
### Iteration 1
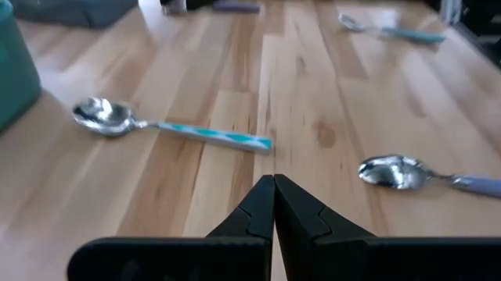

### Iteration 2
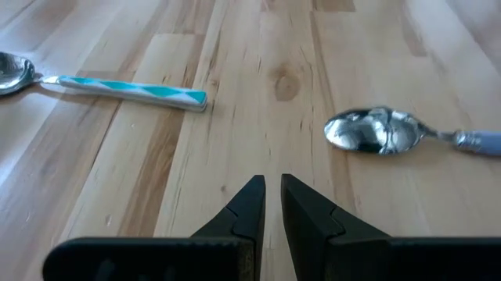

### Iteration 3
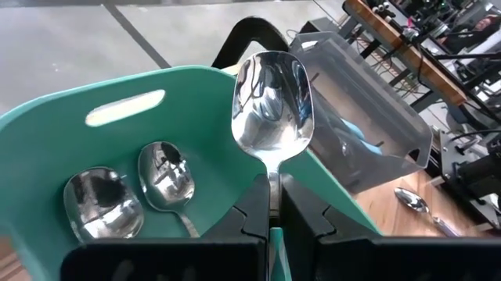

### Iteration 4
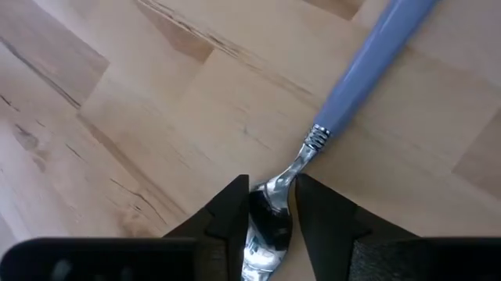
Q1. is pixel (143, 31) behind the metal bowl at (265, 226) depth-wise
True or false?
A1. True.

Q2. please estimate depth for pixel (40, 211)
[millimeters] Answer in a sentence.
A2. Pixel (40, 211) has a depth from the camera of 155mm.

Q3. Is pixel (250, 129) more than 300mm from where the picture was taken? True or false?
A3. False.

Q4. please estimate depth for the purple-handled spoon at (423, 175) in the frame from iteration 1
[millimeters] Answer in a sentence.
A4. The range from the camera to the purple-handled spoon at (423, 175) in the frame from iteration 1 is 202mm.

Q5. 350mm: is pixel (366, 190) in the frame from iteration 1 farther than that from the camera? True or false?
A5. False.

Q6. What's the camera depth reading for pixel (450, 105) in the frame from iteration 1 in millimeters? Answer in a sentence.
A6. The camera depth at pixel (450, 105) in the frame from iteration 1 is 278mm.

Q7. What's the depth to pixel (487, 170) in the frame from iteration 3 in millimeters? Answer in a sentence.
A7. The distance between the lens and pixel (487, 170) in the frame from iteration 3 is 416mm.

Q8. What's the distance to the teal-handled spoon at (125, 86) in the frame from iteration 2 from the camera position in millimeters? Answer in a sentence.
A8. The z-distance from the camera to the teal-handled spoon at (125, 86) in the frame from iteration 2 is 163mm.

